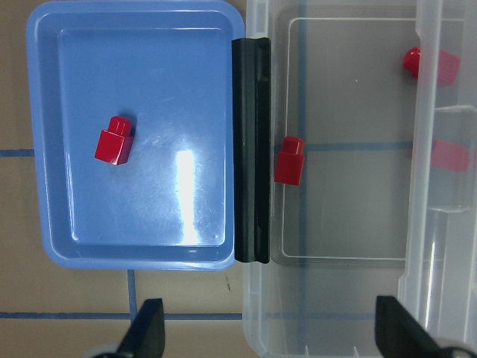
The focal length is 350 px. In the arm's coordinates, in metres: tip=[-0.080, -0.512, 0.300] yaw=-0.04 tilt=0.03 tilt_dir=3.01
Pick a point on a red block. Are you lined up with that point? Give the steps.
Red block: at (115, 143)
Where the gripper would land: (261, 234)
Error right in the picture ≈ -0.174 m
Error up in the picture ≈ 0.076 m
Picture right, in the arm's axes = (cos(yaw), sin(yaw)) = (cos(-0.04), sin(-0.04)) = (0.999, -0.040)
Picture up, in the arm's axes = (-sin(yaw), cos(yaw)) = (0.040, 0.999)
Move = error right · picture right + error up · picture up = -0.174 · (0.999, -0.040) + 0.076 · (0.040, 0.999) = (-0.171, 0.083) m
New position = tip + move = (-0.080, -0.512) + (-0.171, 0.083) = (-0.251, -0.429) m
Distance to move = √((-0.171)² + 0.083²) = 0.190 m
Lined up (within 0.02 m)? 0.190 ≥ 0.02, so no
